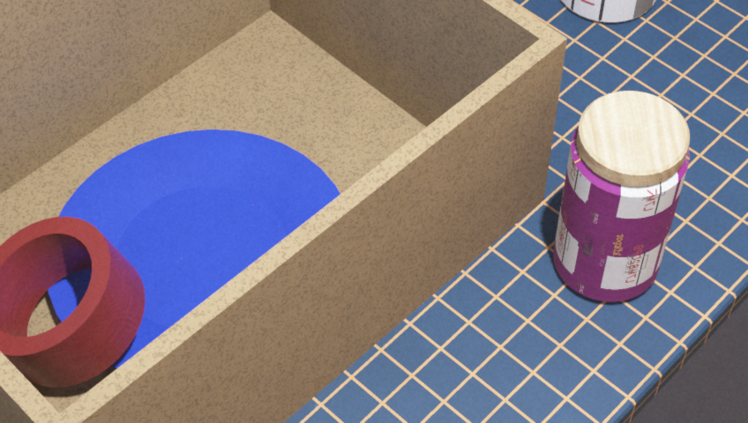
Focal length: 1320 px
**Question:** In this image, is the jar at (620, 195) over 200 centimetres away from the camera?
**Answer:** no

**Question:** how far away is the spot at pixel (650, 217) from the camera in this shot
Measure in cm. A rough figure will do.
**Answer:** 84

**Question:** Can you estimate how far the jar at (620, 195) is from the spot at pixel (650, 217)? Measure in cm. A rough figure will do.
**Answer:** 3

**Question:** Of the two, the spot at pixel (481, 152) and the spot at pixel (283, 107), which is closest to the camera?
**Answer:** spot at pixel (481, 152)

**Question:** distance camera the spot at pixel (10, 20)
Measure in cm. A rough figure will do.
**Answer:** 88

**Question:** So how far away from us is the spot at pixel (263, 336) in this picture? Measure in cm. A rough figure will do.
**Answer:** 77

**Question:** From the camera, how far is the spot at pixel (132, 73)? Measure in cm. A rough figure will do.
**Answer:** 101

**Question:** The spot at pixel (331, 137) is how far from the camera? Measure in cm. A rough figure will do.
**Answer:** 101

